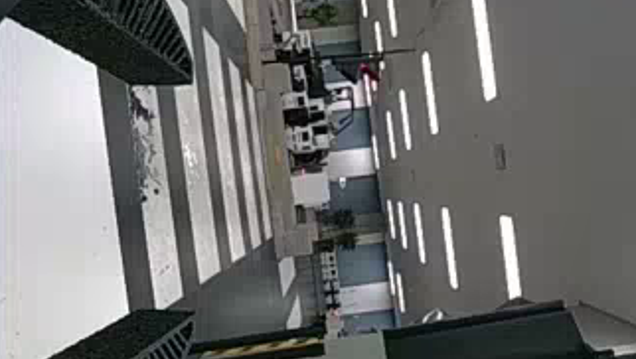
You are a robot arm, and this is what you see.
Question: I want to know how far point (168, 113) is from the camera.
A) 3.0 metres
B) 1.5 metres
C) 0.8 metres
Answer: A) 3.0 metres

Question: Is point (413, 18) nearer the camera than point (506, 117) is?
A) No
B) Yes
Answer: A) No

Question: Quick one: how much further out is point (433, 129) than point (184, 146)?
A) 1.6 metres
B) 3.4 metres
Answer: B) 3.4 metres

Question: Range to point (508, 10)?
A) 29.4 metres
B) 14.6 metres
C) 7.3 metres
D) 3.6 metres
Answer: D) 3.6 metres

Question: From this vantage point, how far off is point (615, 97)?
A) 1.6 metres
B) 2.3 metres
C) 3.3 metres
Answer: B) 2.3 metres

